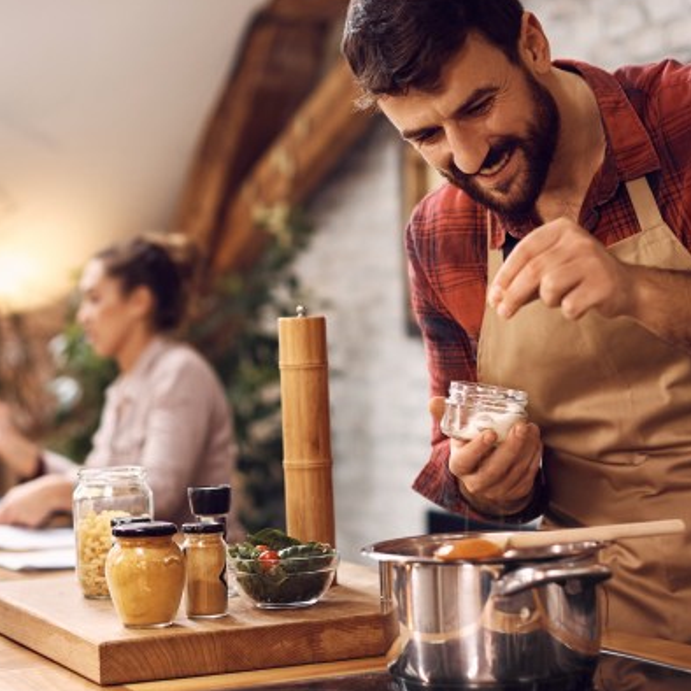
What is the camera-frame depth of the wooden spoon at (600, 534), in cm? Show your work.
Edge pixels: (499, 542), (686, 527)
Physical span across the view ≈ 18.7 cm
Apparent span = √((686 - 499)² + (542 - 527)²) = 188 px
Focal length ≈ 1660 px
Depth = focal length × physical span / apparent span = 1660 × 18.7 / 188 = 165.1 cm
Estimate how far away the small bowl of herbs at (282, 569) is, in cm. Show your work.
Edge pixels: (227, 566), (336, 566)
Physical span across the view ≈ 13.3 cm
Apparent span = 336 - 227 = 109 px
Depth = focal length × physical span / apparent span = 1660 × 13.3 / 109 = 202.6 cm
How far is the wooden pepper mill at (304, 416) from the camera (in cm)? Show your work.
Edge pixels: (301, 315), (311, 541)
Physical span across the view ≈ 29.6 cm
Apparent span = √((311 - 301)² + (541 - 315)²) = 226 px
Depth = focal length × physical span / apparent span = 1660 × 29.6 / 226 = 217.4 cm
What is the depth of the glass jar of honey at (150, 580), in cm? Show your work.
Edge pixels: (146, 519), (146, 628)
Physical span across the view ≈ 12.7 cm
Apparent span = 628 - 519 = 109 px
Depth = focal length × physical span / apparent span = 1660 × 12.7 / 109 = 193.4 cm
